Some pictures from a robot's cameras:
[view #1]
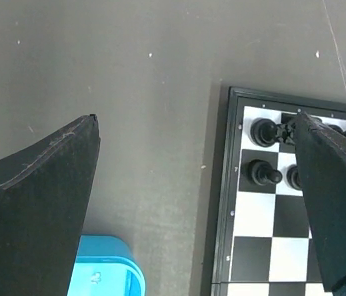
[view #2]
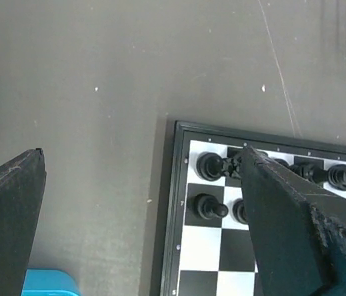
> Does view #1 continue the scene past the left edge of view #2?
Yes
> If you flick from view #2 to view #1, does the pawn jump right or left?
Right
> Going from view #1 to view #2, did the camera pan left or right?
Right
